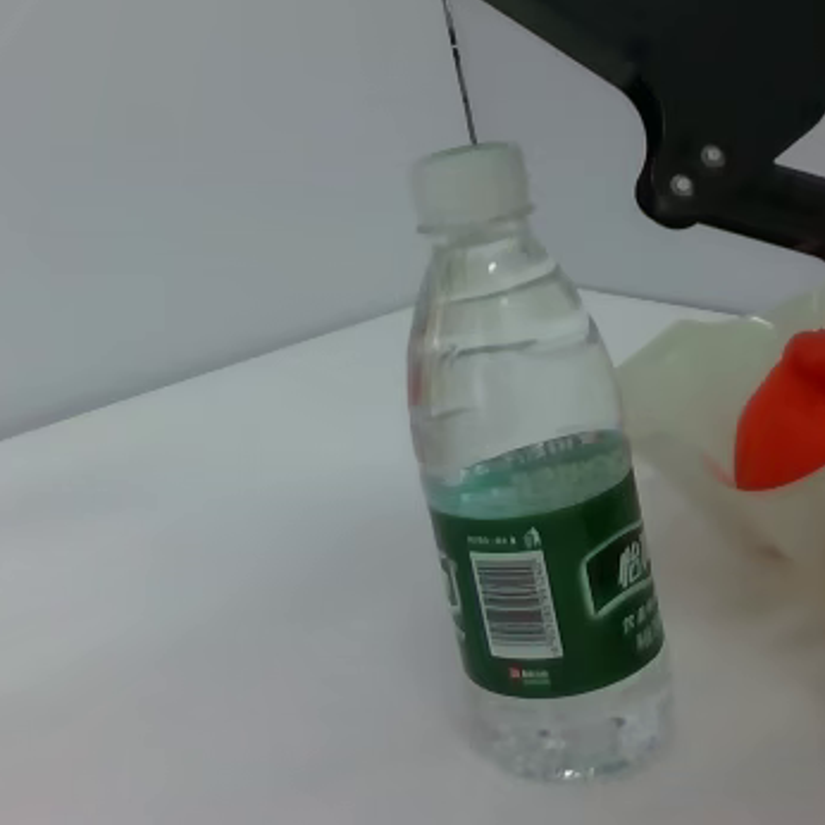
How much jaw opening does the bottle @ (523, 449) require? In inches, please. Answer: 2.3
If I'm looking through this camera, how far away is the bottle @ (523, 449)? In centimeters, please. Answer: 38.7
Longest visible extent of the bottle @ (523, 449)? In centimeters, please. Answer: 17.7
